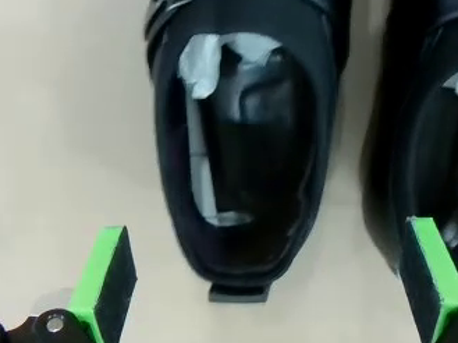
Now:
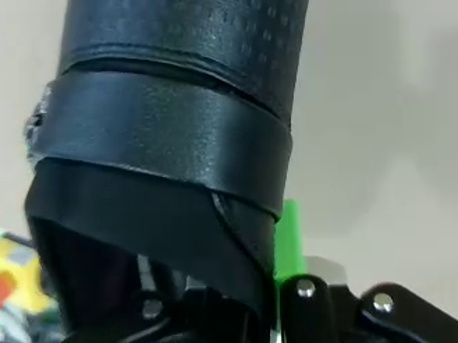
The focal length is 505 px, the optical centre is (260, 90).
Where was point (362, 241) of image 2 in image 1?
out of view
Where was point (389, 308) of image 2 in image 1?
on the gripper
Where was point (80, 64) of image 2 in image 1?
on the gripper
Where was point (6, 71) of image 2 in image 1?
out of view
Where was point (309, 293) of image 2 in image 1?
on the gripper
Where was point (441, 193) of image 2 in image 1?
out of view
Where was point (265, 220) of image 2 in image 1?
on the gripper
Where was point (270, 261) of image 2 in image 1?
on the gripper
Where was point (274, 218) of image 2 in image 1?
on the gripper
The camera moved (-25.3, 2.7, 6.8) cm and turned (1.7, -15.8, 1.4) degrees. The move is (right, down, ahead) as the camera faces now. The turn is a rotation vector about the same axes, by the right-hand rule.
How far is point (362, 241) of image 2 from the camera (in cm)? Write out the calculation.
In image 1: out of view, so can't triangulate
Depth ≈ 29.6 cm
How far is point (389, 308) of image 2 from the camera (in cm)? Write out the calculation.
In image 1: it moves with the camera, so can't triangulate
Depth ≈ 9.4 cm
